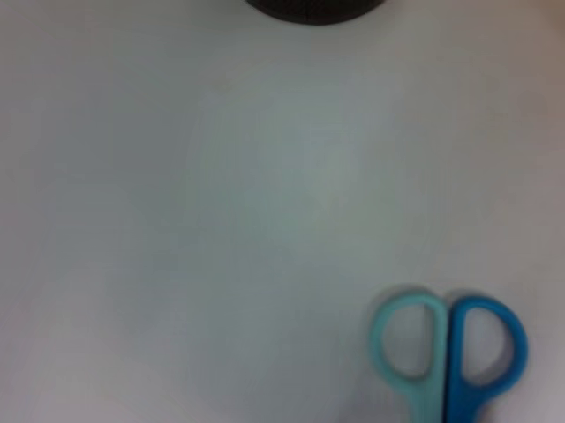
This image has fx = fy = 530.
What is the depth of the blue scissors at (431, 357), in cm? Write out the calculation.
Real span ≈ 5.2 cm
Endpoints: (371, 357), (526, 357)
Span in pixels = 526 - 371 = 155 px
Depth = focal length * real span / span in pixels = 530 * 5.2 / 155 = 17.8 cm
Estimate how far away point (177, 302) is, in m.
0.20
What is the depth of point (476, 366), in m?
0.18
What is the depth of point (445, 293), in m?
0.19
